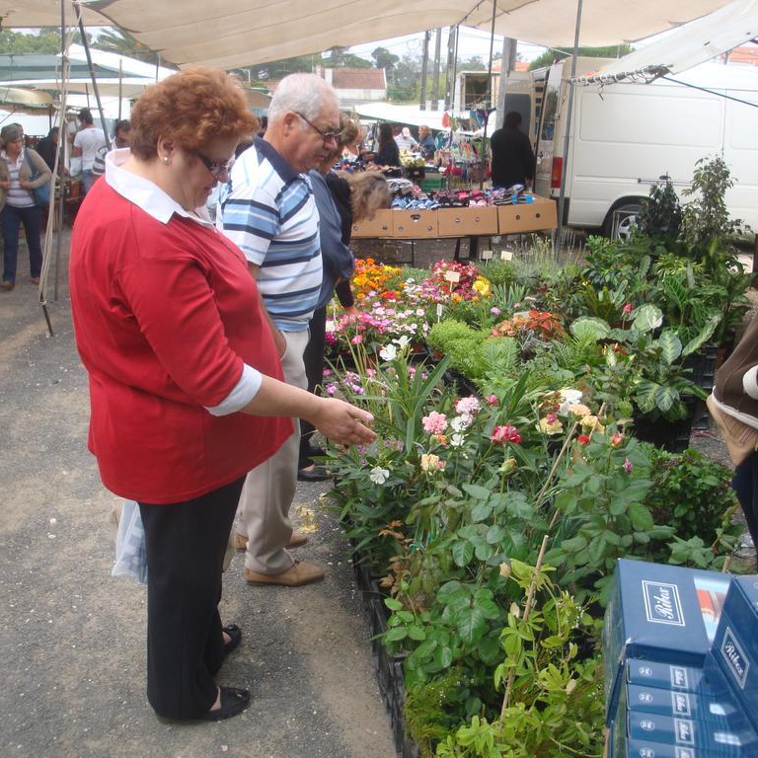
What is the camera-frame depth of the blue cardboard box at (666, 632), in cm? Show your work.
Edges: (614, 568), (614, 707)
Actual size parallel to the image plane ~ 26.1 cm
Size in pixels = 707 - 568 = 139 px
Focal length ~ 780 px
Distance from the camera = focal length * actual size / size in pixels = 780 * 26.1 / 139 = 146.5 cm
